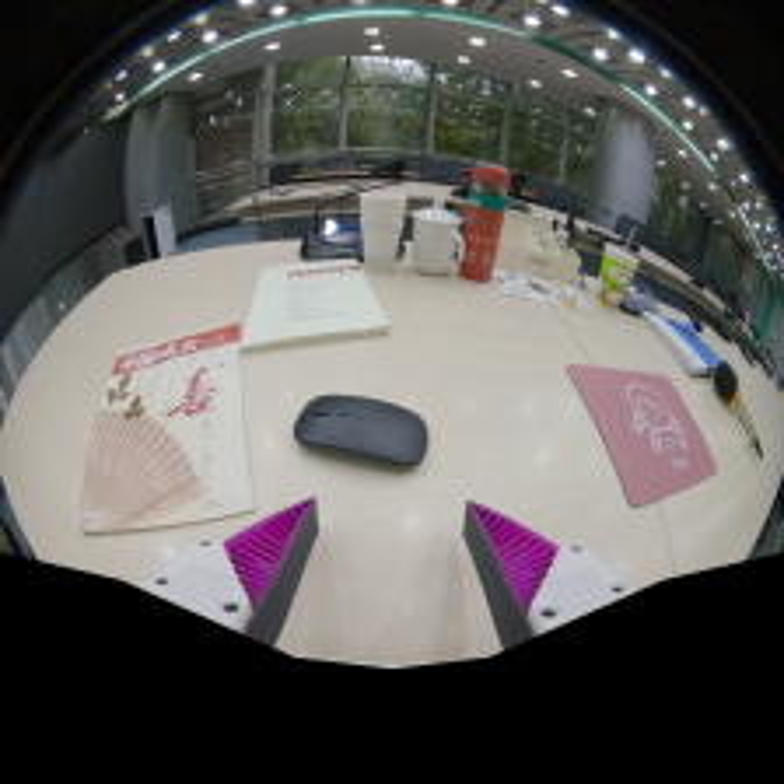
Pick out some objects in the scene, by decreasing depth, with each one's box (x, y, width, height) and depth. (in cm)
- beige box: [497, 214, 84, 70]; 58.9 cm
- sticker sheet: [494, 270, 98, 42]; 53.4 cm
- white mug: [413, 203, 53, 70]; 47.9 cm
- white plastic cup: [360, 220, 42, 53]; 47.5 cm
- red bottle: [458, 164, 53, 120]; 44.8 cm
- white plastic cup: [360, 189, 46, 31]; 42.4 cm
- white paper notebook: [242, 259, 146, 91]; 40.8 cm
- black computer mouse: [294, 396, 133, 70]; 24.7 cm
- magazine with fan picture: [84, 326, 172, 206]; 22.8 cm

